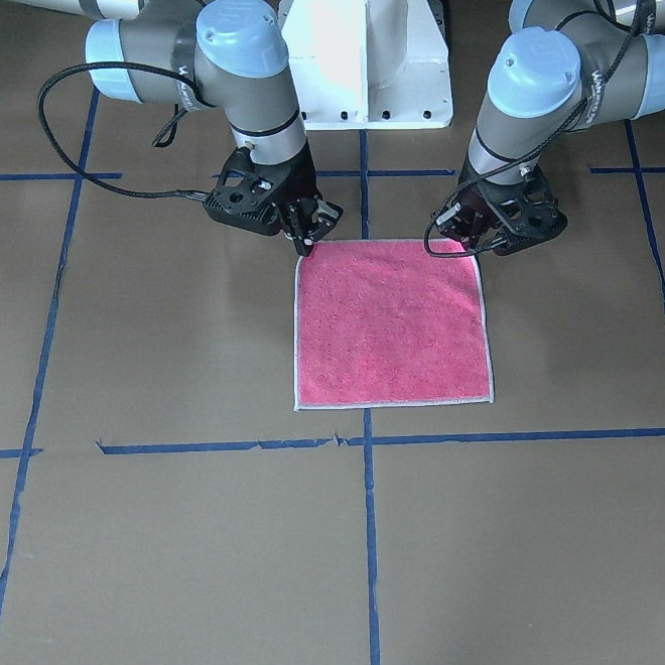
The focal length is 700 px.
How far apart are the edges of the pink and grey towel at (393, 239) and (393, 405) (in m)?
0.24
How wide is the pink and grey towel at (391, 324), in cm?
24.8
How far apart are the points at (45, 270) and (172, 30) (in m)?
0.41
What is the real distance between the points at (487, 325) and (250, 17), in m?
0.45
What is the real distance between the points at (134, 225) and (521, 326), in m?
0.54
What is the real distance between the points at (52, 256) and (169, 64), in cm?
38.8
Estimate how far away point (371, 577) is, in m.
0.77
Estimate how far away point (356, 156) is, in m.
1.01
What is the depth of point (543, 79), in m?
0.61
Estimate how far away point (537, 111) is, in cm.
63.8
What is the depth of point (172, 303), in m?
0.90
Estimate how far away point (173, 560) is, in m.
0.77
